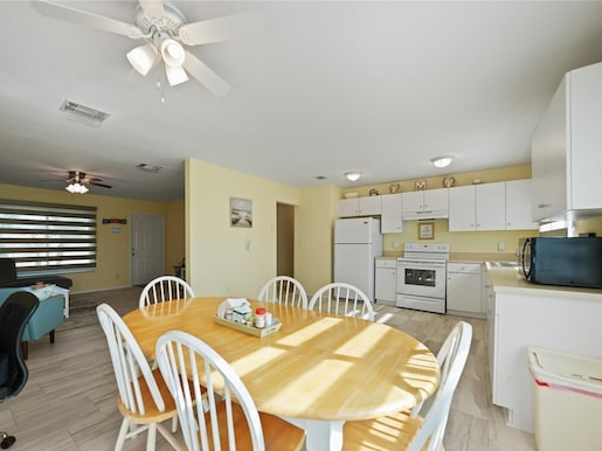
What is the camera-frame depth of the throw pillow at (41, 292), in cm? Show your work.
Edges: (29, 290), (56, 289)
Actual size across the view ≈ 31.3 cm
Apparent size = √((56 − 29)² + (290 − 289)²) = 27 px
Focal length ≈ 260 px
Distance = focal length × actual size ÷ apparent size = 260 × 31.3 ÷ 27 = 301.4 cm
